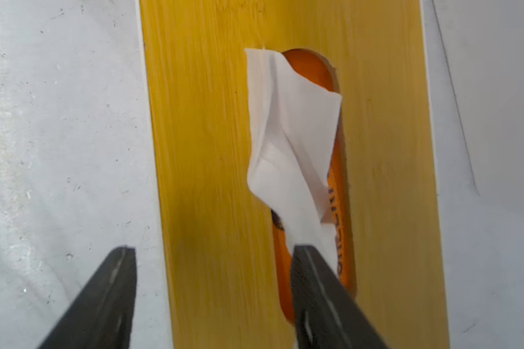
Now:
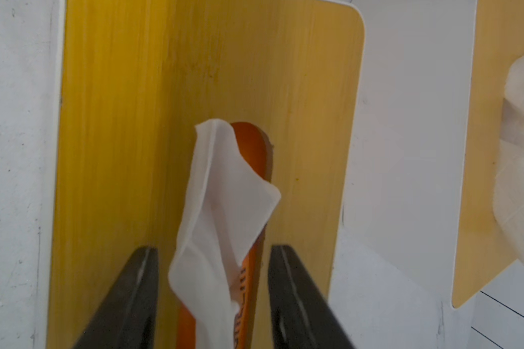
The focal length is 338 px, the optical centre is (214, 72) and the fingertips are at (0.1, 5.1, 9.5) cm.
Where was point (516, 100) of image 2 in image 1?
out of view
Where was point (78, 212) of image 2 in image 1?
[171, 135]
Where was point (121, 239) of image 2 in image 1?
[207, 154]
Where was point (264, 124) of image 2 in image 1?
[320, 48]
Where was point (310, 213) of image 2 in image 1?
[393, 134]
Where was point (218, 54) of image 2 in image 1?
out of view
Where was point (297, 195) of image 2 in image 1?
[373, 115]
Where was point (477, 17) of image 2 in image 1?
out of view
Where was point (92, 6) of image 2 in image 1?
out of view
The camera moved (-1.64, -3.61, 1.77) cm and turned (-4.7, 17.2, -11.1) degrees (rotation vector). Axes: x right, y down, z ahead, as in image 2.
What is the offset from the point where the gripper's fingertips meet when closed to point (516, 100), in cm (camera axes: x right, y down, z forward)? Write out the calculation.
Match in image 1: out of view, so can't triangulate
Depth ≈ 22.4 cm
Right of the camera ≈ 20.2 cm
Down from the camera ≈ 1.7 cm
From the fingertips = (right, down, depth) − fingertips = (20.2, 1.7, 22.4) − (0.1, 5.1, 9.5) = (20.1, -3.4, 12.9) cm
Would closing now pinch that exact spot? no
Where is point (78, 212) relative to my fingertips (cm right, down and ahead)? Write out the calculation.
Match in image 1: (171, 135)
Lens distortion: small
With the camera's turn undone = (171, 135) rotated by (4.7, -17.2, 11.1) degrees = (52, 91)
Parallax in y = 91 − 212 = -121 px
Pixels from centre = 91 − 72 = 19 px
Depth = (focal length × move down − pixels from centre × move ahead) ÷ parallax = (338 × (-3.61) − 19 × 1.77) ÷ (-121) = (-1220.18 − 33.63) ÷ (-121) = -1253.81 ÷ (-121) = 10.4 cm
Right of the camera ≈ -4.1 cm
Down from the camera ≈ 4.0 cm
From the fingertips = (right, down, depth) − fingertips = (-4.1, 4.0, 10.4) − (0.1, 5.1, 9.5) = (-4.2, -1.1, 0.9) cm
Would closing now pinch that exact spot? maybe
